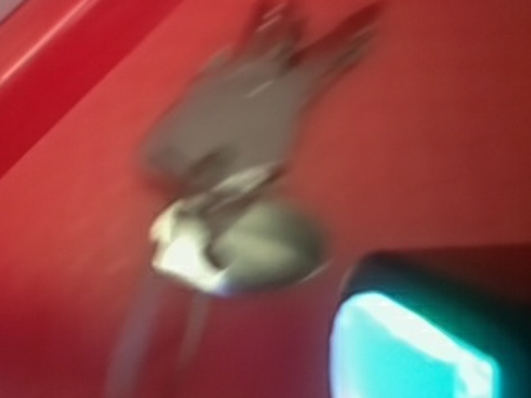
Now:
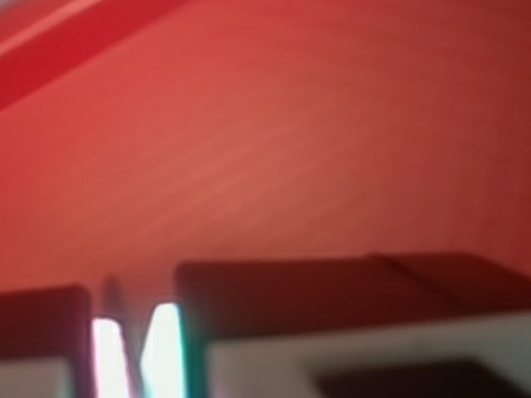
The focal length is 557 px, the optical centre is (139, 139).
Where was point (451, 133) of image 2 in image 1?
[335, 277]
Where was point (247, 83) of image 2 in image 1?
[65, 277]
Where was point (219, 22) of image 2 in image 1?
[14, 206]
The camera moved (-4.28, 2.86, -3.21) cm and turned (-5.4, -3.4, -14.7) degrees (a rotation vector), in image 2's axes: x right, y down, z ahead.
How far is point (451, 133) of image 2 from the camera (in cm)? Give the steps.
Match in image 1: (335, 277)
Lens distortion: too large to triangulate
Depth by eye ≈ 14.2 cm
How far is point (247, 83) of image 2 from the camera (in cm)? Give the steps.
Match in image 1: (65, 277)
Lens distortion: small
Corrected for the turn = (65, 277) rotated by (5.4, 3.4, 14.7) degrees = (74, 204)
Shift in x = 74 - 247 = -173 px
Pixels from centre = 74 - 139 = -65 px
Depth = (focal length · move right - pixels from centre · move ahead) / shift = (557 · (-4.28) - (-65) · (-3.21)) / (-173) = (-2383.96 - 208.65) / (-173) = -2592.61 / (-173) = 15.0 cm
